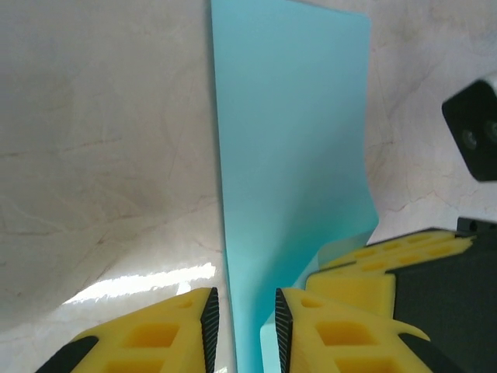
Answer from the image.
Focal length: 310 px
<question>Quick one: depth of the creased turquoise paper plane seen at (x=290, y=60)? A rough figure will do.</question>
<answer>Roughly 5 inches</answer>
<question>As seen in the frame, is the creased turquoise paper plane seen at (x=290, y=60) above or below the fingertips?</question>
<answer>Above</answer>
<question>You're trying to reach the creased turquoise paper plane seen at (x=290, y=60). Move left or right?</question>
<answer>Right</answer>
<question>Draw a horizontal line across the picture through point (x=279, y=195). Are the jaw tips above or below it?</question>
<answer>Below</answer>
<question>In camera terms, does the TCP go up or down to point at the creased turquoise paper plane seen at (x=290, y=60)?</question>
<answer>Up</answer>
